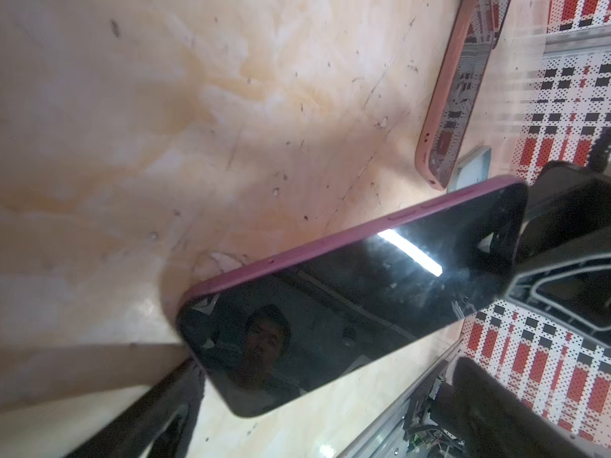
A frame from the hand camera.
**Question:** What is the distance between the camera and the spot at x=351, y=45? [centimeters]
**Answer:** about 11.7 centimeters

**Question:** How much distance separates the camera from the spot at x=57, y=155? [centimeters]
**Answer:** about 6.3 centimeters

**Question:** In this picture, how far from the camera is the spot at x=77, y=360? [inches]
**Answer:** about 2.9 inches

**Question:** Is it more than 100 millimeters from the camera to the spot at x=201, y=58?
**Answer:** no

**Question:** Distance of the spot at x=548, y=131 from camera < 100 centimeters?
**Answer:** yes

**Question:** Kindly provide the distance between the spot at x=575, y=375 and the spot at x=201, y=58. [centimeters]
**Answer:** about 84.7 centimeters

